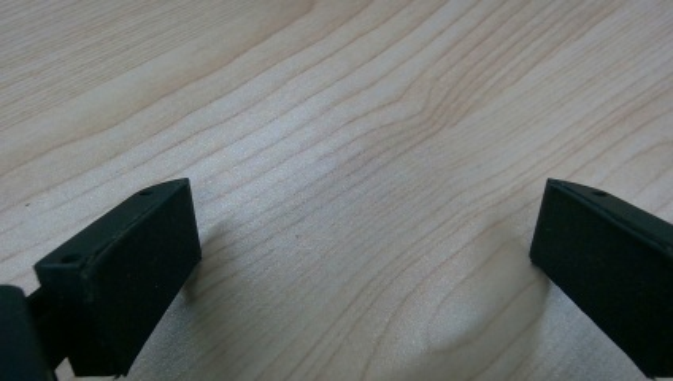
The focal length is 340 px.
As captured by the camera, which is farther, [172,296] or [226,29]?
[226,29]

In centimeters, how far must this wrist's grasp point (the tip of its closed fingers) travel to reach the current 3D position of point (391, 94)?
4.0

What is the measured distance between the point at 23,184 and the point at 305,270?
0.088m

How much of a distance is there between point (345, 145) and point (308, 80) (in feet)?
0.095

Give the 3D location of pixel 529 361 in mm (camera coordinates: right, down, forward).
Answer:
(48, 42, 84)

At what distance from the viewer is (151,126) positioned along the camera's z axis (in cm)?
11.0

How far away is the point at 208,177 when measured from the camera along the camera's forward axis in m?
0.103

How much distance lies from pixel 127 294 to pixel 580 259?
8.7 centimetres

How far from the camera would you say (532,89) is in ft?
0.390

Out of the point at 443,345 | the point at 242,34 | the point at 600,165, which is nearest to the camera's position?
the point at 443,345

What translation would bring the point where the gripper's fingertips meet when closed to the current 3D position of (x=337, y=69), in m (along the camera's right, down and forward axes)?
(-0.010, -0.049, 0.008)

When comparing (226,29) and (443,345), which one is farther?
(226,29)

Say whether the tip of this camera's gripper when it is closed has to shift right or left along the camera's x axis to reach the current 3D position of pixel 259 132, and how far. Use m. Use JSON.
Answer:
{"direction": "left", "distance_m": 0.035}

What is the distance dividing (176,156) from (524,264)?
106mm

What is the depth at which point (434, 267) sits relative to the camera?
0.306 ft

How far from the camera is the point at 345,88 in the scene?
11.8 cm

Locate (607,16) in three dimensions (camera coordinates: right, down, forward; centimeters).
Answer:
(10.7, -6.8, 13.4)

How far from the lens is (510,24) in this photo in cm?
13.2

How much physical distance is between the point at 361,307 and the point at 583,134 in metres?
0.092

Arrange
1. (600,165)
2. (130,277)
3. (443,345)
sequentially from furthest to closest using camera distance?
(600,165) > (443,345) > (130,277)

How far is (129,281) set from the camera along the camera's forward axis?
6.1 cm

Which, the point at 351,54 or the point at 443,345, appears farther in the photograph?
the point at 351,54

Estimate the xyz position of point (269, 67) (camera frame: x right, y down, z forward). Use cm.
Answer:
(-2.3, -4.3, 12.1)

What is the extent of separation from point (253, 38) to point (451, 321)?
4.51 inches

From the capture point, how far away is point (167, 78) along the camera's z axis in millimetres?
118

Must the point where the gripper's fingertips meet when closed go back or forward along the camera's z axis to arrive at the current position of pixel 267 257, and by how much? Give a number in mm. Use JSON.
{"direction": "back", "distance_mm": 19}

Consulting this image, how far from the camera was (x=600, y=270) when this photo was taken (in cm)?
6.5
